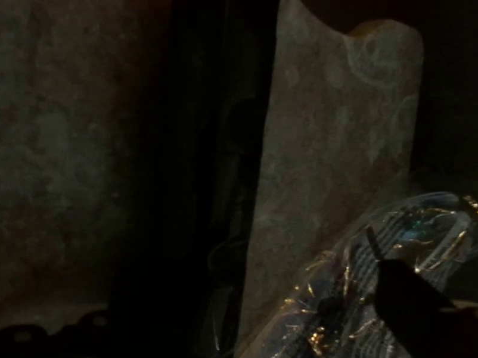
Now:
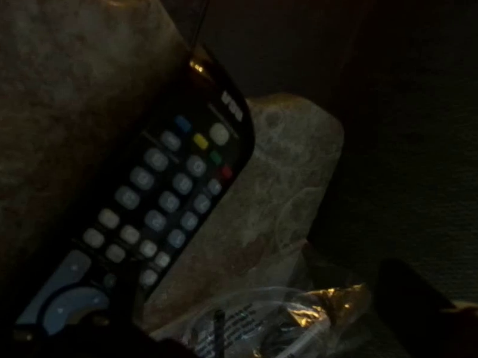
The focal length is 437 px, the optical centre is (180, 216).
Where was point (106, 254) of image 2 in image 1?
moved
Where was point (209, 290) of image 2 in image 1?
[355, 210]
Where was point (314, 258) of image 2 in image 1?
[427, 158]
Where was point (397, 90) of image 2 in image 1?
out of view
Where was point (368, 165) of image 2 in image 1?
[453, 59]
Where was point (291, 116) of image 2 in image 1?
[383, 38]
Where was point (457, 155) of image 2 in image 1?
out of view
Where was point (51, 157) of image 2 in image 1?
hidden
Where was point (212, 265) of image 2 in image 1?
[353, 187]
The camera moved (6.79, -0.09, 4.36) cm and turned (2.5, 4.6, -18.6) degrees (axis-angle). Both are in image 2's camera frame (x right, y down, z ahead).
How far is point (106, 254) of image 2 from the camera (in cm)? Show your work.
Match in image 1: it moved, so can't triangulate
Estimated depth ≈ 16.0 cm
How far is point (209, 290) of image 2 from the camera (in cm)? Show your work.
Match in image 1: (355, 210)
Lens distortion: small
Without the rotation = (355, 210) rotated by (-2.5, -4.6, 18.6) degrees = (307, 278)
Parallax in x = 307 − 209 = 98 px
Pixels from centre = 307 − 180 = 127 px
Depth = (focal length × move right − pixels from centre × move ahead) ÷ parallax = (437 × 6.79 − 127 × 4.36) ÷ 98 = (2967.23 − 553.72) ÷ 98 = 2413.51 ÷ 98 = 24.6 cm
